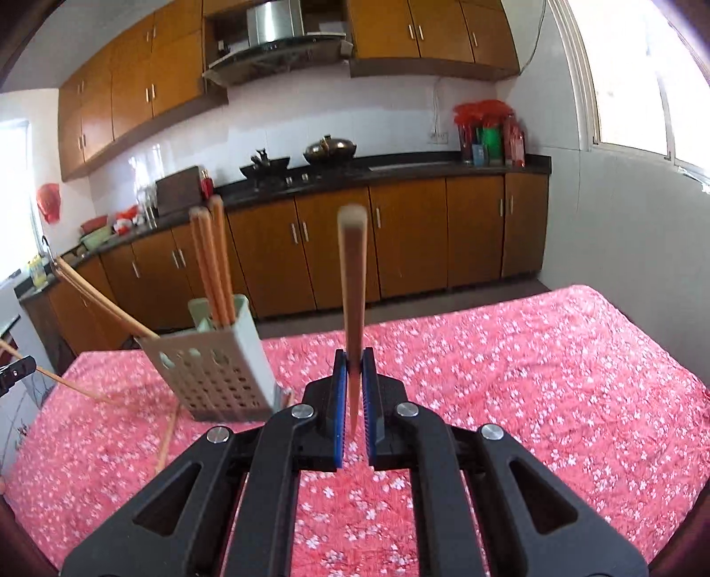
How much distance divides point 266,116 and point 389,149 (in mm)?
896

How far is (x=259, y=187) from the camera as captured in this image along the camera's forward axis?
1496 mm

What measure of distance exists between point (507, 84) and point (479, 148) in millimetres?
664

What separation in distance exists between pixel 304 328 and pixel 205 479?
1.533 m

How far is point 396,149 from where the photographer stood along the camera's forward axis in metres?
1.735

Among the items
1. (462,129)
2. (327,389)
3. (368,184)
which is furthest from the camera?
(462,129)

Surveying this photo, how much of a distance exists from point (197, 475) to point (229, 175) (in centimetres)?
206.0

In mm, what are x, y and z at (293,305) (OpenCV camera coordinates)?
(-360, 96, 1577)

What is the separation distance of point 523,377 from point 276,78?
2082mm

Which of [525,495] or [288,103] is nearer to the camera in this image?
[525,495]

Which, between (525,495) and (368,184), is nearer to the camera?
(525,495)

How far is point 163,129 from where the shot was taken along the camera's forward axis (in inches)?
57.24

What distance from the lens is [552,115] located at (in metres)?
1.070

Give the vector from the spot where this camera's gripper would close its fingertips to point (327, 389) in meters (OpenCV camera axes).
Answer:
(-0.011, -0.001, -0.036)

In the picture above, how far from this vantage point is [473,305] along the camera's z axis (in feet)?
4.963

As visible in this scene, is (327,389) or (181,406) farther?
(181,406)

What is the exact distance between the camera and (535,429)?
0.220 meters

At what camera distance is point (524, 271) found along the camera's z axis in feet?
5.250

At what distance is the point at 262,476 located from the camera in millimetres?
51

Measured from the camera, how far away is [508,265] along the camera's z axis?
156.9cm

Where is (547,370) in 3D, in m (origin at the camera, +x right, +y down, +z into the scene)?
(0.260, 0.110, 0.289)

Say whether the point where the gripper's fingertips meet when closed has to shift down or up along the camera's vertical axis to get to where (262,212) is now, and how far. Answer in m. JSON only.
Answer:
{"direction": "up", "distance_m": 0.428}

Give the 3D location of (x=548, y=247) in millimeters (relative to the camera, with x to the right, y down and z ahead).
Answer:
(1297, -276, 1489)

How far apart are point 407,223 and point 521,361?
3.862ft

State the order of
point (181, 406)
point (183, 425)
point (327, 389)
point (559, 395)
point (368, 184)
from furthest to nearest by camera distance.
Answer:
point (368, 184) → point (181, 406) → point (183, 425) → point (559, 395) → point (327, 389)

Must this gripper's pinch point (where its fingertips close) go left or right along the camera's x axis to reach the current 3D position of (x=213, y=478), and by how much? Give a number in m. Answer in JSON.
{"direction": "left", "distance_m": 0.036}

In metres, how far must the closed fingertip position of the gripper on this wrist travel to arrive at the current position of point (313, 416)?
0.055
